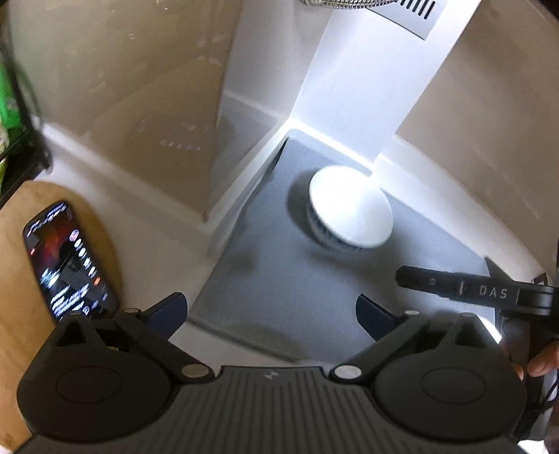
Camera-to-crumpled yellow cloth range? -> I'd need a view that shows the crumpled yellow cloth, and this one doesn't.
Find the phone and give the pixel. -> <70, 258>
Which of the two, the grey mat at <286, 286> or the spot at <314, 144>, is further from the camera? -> the spot at <314, 144>
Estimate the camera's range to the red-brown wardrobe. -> This image doesn't seem to have a red-brown wardrobe in it.
